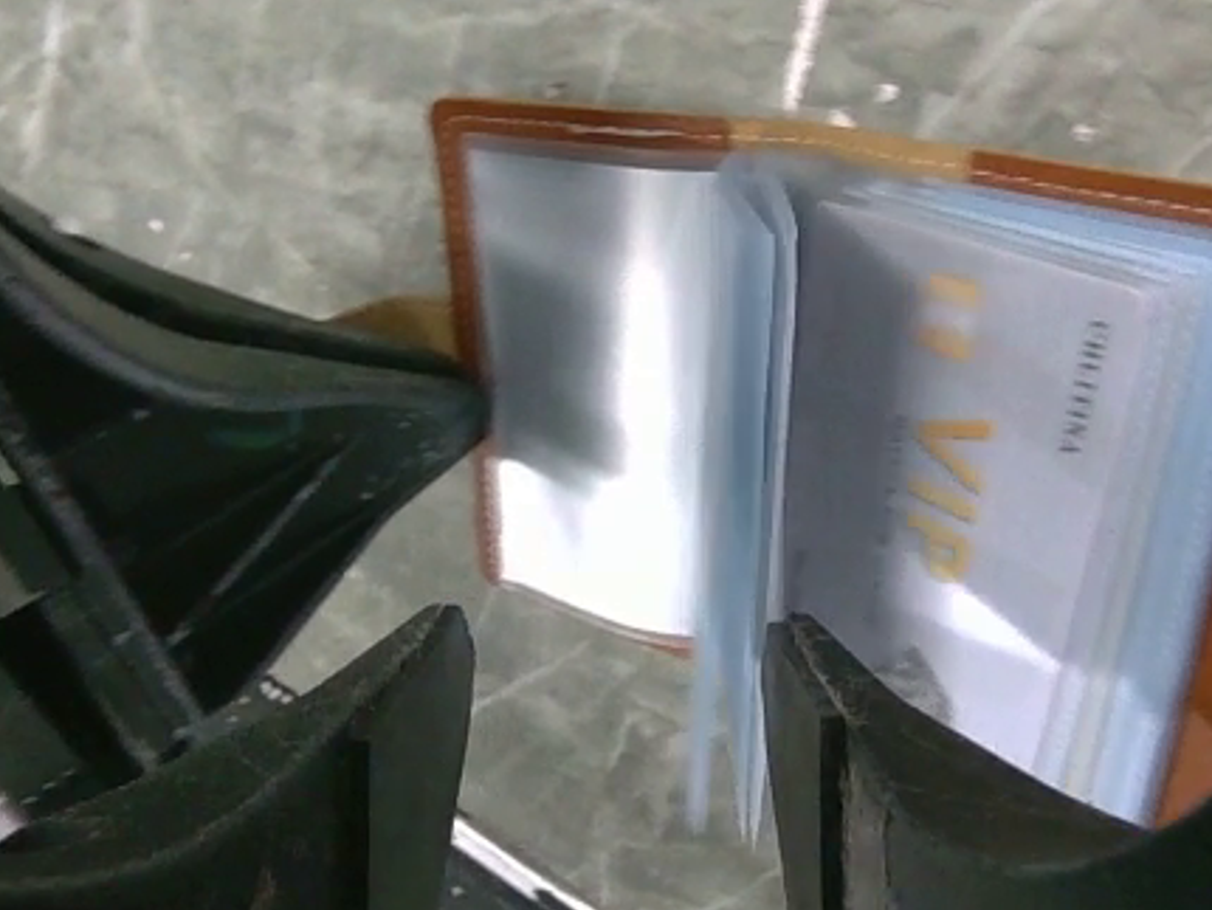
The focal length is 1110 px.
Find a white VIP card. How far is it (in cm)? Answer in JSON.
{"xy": [979, 418], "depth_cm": 16.8}
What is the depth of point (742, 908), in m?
0.247
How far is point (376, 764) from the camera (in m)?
0.101
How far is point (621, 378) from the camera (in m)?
0.199
